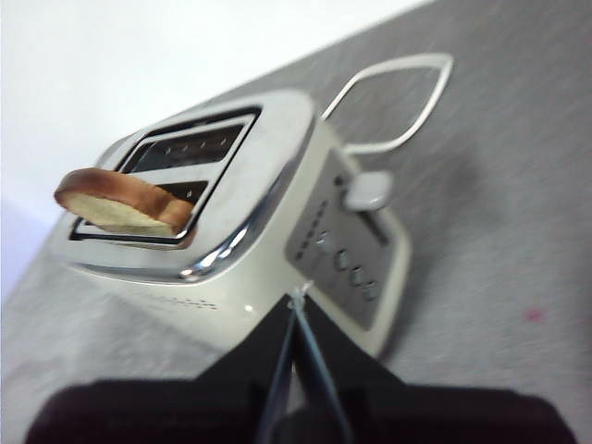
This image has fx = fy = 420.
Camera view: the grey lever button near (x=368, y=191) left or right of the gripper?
Right
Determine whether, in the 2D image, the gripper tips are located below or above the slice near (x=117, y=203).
Below
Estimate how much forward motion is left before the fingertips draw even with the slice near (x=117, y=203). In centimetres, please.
9.5 cm
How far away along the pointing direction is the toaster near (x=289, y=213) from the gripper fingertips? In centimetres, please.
10.2 cm
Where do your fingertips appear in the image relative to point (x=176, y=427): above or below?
Above
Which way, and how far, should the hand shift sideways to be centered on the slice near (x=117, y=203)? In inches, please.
Left 3.9 in
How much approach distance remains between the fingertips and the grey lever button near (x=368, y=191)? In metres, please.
0.130 m
